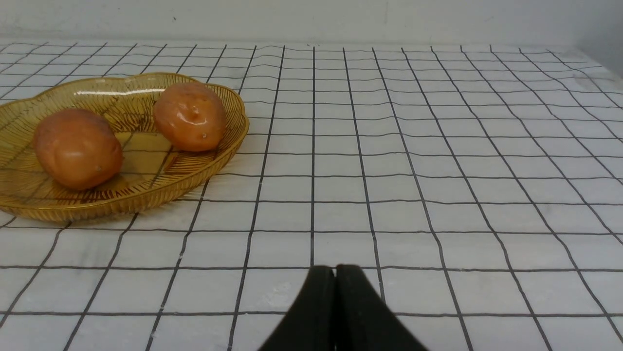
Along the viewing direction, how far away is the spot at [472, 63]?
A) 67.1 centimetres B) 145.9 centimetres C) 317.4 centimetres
A)
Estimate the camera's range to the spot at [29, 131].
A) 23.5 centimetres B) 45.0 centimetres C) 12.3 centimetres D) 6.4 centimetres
B)
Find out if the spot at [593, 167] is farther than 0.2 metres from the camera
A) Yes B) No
A)
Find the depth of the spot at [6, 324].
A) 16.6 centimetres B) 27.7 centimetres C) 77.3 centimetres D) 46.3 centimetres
B)
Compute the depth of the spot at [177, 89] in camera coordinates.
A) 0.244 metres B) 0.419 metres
B)
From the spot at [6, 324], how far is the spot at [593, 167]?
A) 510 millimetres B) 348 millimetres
A)
